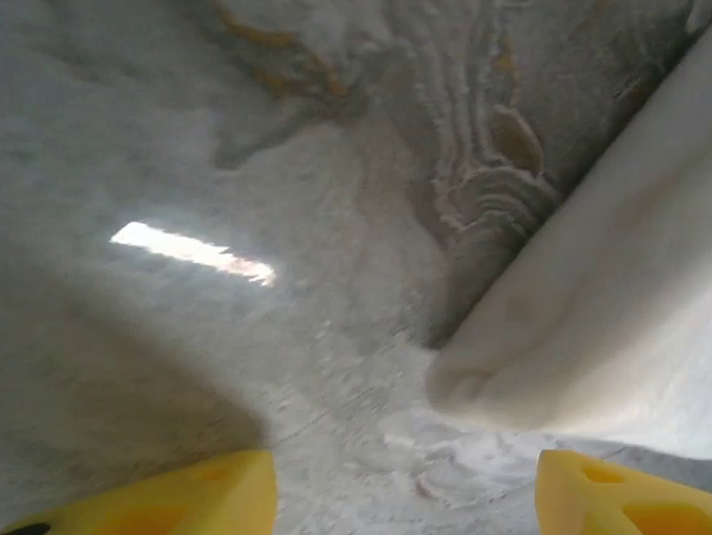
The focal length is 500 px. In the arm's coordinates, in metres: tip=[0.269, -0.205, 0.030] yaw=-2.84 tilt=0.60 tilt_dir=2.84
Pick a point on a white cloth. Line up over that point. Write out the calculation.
White cloth: at (609, 294)
Where the gripper would land: (365, 410)
Gap right in the picture: about 0.034 m
Gap up in the picture: about 0.033 m
Picture right, in the arm's axes = (cos(yaw), sin(yaw)) = (cos(-2.84), sin(-2.84)) = (-0.955, -0.297)
Picture up, in the arm's axes = (-sin(yaw), cos(yaw)) = (0.297, -0.955)
Move = gap right * picture right + gap up * picture up = 0.034 * (-0.955, -0.297) + 0.033 * (0.297, -0.955) = (-0.023, -0.042) m
Goal = tip + move = (0.269, -0.205) + (-0.023, -0.042) = (0.246, -0.247) m
Length of the move = sqrt((-0.023)^2 + (-0.042)^2) = 0.048 m
Lined up already (within 0.02 m)? 0.048 >= 0.02, so no
